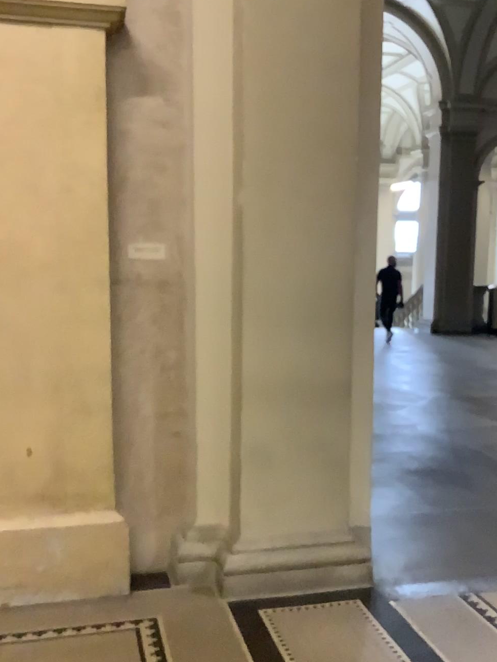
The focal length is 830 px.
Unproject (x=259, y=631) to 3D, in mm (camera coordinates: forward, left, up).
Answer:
(3447, -44, -1264)

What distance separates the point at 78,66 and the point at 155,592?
2.37 m

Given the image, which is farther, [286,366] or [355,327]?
[355,327]

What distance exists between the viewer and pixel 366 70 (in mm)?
3941

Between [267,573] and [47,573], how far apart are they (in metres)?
1.00

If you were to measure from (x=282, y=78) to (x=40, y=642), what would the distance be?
8.53 ft

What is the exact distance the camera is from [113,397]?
4.07m

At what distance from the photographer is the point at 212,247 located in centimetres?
387

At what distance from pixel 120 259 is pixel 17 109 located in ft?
2.64

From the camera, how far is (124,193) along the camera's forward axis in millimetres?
3959

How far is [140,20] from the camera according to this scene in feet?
12.6

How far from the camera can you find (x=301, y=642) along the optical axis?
3337 mm

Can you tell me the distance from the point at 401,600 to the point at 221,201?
6.60 ft

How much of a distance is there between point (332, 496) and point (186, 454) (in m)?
0.75

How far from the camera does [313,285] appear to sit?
384 cm

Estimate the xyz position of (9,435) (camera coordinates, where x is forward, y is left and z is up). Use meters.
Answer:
(3.71, 1.05, -0.46)

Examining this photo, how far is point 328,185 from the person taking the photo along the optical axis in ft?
12.7

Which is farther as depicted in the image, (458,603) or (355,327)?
(355,327)

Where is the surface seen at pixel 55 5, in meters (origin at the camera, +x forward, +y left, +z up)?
(3.59, 0.81, 1.36)

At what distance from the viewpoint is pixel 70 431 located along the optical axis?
3.75 meters
